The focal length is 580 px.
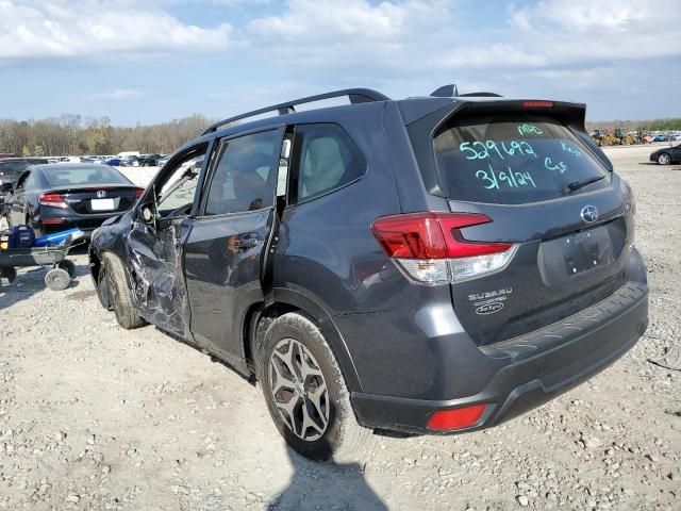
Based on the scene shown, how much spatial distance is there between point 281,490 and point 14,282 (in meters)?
6.44

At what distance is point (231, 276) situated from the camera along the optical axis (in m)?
3.38

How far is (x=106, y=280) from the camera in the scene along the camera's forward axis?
572cm

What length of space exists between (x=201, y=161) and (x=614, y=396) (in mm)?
3154

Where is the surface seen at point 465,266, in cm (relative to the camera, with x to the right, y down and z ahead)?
(52, 5, 239)

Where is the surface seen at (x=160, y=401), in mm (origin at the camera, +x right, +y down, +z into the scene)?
(-1243, 1008, 3965)

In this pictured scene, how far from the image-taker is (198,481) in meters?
3.01

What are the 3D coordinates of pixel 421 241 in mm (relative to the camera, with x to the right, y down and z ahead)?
(336, -59, 2377)

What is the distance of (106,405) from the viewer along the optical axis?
3.96 meters

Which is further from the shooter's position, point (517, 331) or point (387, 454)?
point (387, 454)

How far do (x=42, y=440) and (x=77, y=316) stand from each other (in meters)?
2.79

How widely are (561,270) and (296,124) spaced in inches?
63.1

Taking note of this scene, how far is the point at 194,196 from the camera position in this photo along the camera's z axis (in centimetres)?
396

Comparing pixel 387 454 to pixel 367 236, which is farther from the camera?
pixel 387 454

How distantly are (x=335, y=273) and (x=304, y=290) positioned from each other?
239 mm

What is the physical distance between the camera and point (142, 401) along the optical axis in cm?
398

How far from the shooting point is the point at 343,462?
3020 millimetres

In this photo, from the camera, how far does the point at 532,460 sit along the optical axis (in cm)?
301

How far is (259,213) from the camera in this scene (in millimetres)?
3240

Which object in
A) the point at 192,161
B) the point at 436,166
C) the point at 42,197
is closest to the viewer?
the point at 436,166

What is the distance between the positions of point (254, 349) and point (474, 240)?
1569 mm

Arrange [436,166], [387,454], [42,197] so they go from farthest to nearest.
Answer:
[42,197], [387,454], [436,166]
